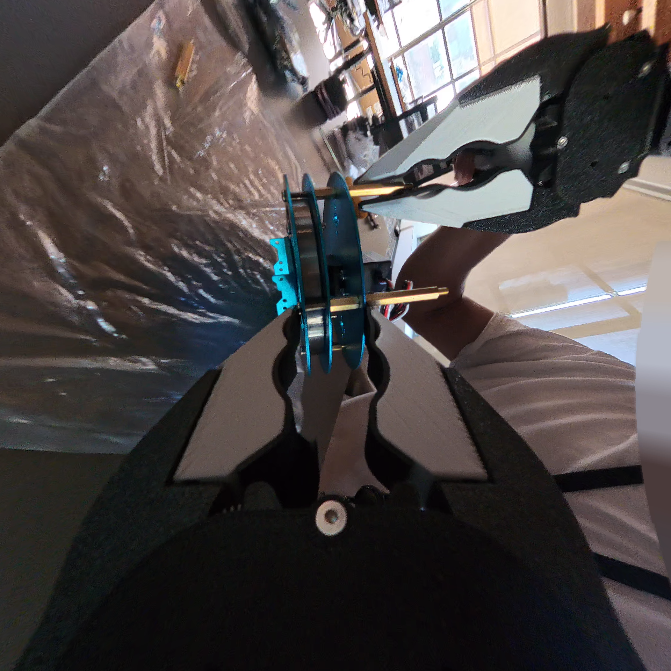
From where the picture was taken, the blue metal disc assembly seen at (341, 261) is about 142 mm away.
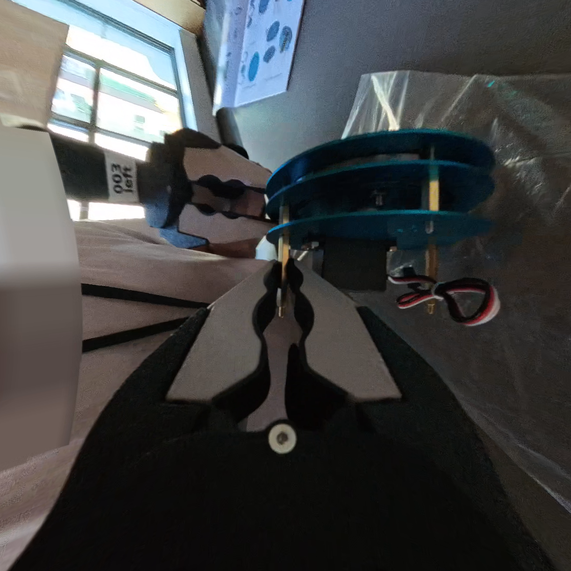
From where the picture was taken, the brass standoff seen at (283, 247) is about 131 mm away.
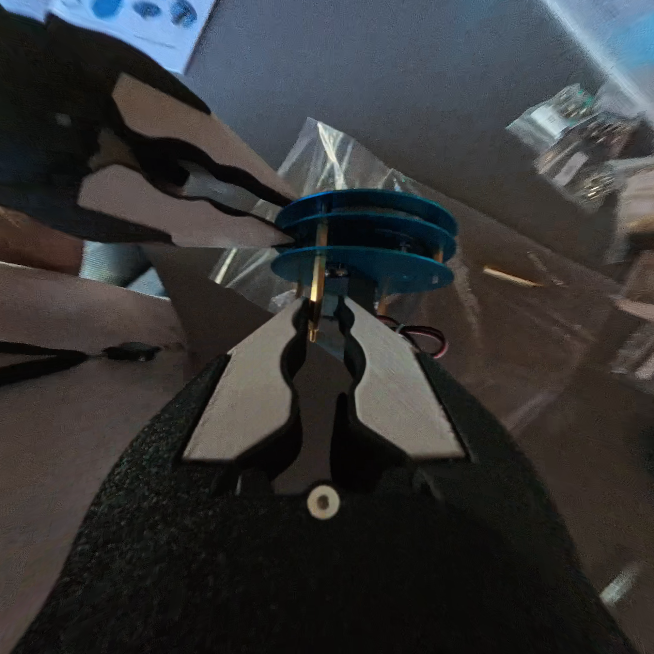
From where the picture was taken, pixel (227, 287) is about 270 mm away.
